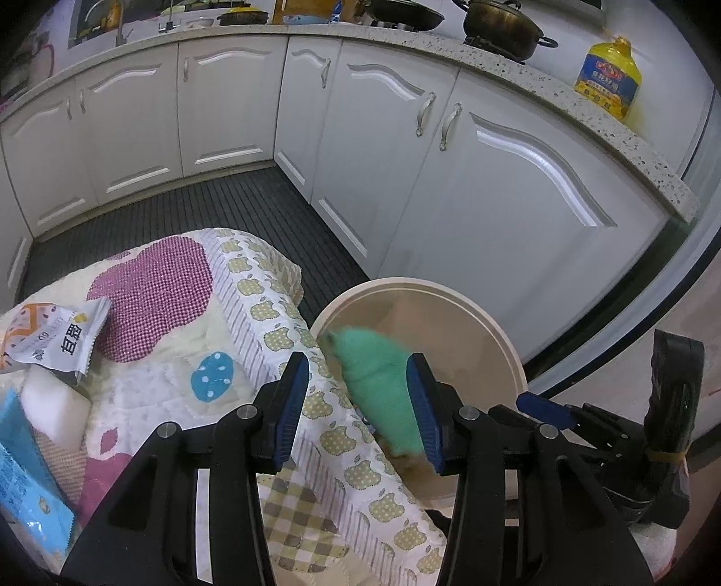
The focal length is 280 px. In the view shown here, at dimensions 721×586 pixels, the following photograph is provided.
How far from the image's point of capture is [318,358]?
7.44 inches

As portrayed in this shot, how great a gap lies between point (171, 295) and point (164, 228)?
0.975m

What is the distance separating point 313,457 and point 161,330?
13.8cm

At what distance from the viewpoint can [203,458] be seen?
0.061 metres

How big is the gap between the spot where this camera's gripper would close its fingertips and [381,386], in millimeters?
99

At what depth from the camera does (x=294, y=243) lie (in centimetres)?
96.7

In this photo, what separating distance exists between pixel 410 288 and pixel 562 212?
11.21 inches

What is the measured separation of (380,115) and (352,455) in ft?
2.299

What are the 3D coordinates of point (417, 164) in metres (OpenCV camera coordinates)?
(0.134, -0.288, 0.558)

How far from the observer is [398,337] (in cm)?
41.5

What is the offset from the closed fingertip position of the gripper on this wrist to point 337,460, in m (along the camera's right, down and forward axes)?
(-0.011, 0.063, 0.012)

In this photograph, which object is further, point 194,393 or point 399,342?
point 399,342

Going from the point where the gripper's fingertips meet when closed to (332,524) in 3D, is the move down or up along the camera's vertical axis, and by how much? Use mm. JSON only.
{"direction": "down", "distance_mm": 95}

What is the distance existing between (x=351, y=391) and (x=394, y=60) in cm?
68.5

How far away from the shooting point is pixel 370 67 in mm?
540

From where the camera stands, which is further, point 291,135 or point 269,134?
point 269,134

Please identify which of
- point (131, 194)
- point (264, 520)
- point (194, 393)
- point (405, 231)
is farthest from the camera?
point (131, 194)

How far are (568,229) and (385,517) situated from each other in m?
0.447

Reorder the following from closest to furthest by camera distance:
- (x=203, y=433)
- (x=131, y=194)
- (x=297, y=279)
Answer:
1. (x=203, y=433)
2. (x=297, y=279)
3. (x=131, y=194)

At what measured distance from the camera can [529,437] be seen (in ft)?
0.214

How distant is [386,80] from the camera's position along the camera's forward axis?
52.0cm

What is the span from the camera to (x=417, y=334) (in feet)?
1.336

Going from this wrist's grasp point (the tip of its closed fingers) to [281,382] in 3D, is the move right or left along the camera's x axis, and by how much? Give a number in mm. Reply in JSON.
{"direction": "left", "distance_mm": 26}

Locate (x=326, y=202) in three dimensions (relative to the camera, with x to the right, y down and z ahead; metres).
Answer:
(-0.109, -0.332, 0.953)

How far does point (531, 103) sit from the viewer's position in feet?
0.974

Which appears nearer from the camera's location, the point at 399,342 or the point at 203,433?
the point at 203,433

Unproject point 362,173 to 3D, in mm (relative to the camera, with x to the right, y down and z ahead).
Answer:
(16, -342, 731)
